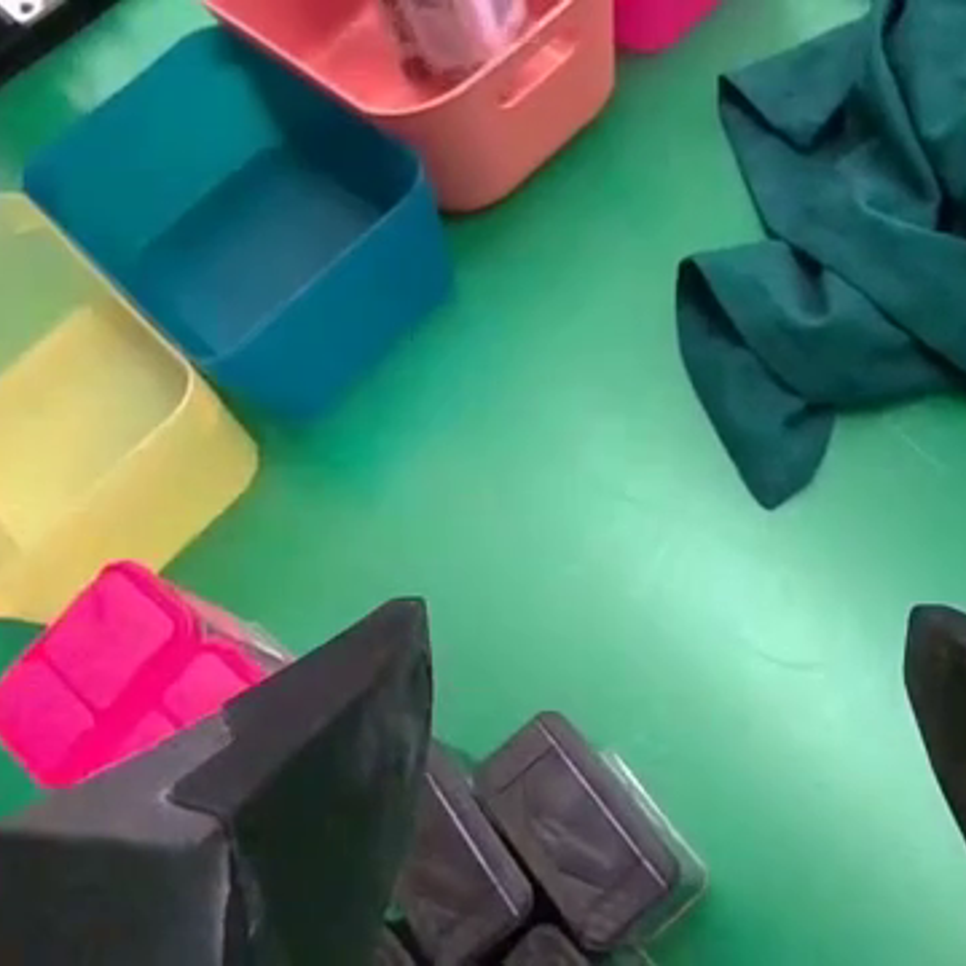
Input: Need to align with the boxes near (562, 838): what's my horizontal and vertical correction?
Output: Left: 1.7 centimetres / down: 10.9 centimetres.
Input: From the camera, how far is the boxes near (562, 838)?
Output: Around 22.6 centimetres.
